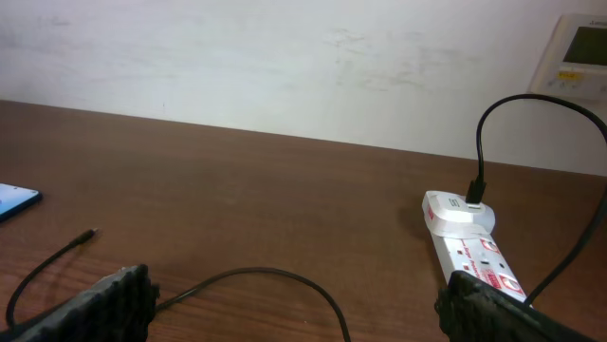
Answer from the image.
- end effector to the phone at pixel (17, 198) axial: 10.0 in.
- fingertip-to-phone at pixel (17, 198) lateral offset: Left by 13.8 in.
